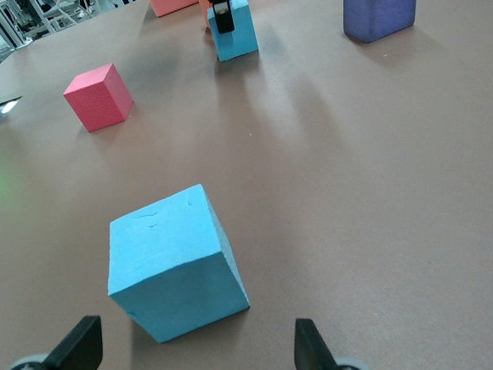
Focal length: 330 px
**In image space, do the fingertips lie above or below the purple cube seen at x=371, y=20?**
The fingertips appear below the purple cube seen at x=371, y=20 in the picture.

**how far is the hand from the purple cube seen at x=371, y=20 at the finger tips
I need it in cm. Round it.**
Estimated at 39 centimeters.

